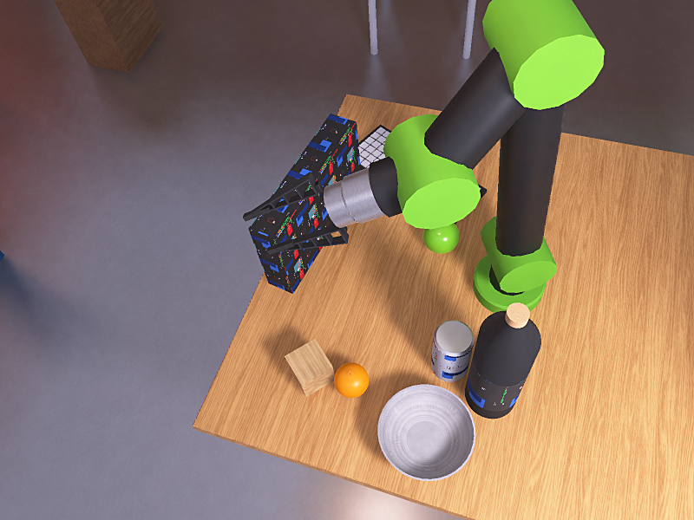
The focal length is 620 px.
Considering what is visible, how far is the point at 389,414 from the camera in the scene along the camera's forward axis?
104.0 cm

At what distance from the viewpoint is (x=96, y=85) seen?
260.7cm

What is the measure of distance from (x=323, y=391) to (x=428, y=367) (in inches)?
7.69

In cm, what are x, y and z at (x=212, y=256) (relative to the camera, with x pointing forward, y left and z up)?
(209.5, 45.8, 1.3)

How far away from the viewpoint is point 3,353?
1958 mm

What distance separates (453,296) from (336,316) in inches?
9.00

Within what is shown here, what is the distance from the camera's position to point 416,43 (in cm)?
259.2

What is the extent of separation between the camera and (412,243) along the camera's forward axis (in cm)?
125.8

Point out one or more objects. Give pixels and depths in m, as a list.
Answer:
- block [310,367]: 1.064 m
- bottle [501,360]: 0.859 m
- bowl [426,432]: 1.047 m
- box [308,214]: 1.140 m

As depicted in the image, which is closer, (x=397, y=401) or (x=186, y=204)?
(x=397, y=401)

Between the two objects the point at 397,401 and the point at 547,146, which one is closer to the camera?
the point at 547,146

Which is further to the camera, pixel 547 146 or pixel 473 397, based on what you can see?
pixel 473 397

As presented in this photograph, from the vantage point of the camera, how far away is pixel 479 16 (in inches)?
104.58

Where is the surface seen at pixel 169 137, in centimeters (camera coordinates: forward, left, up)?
(241.1, 69.4, 48.0)

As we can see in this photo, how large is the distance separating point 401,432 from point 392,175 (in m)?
0.483

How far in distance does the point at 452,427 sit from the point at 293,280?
40.2 cm

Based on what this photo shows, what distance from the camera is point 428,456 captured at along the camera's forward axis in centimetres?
102.7

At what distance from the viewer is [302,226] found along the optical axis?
3.725 feet
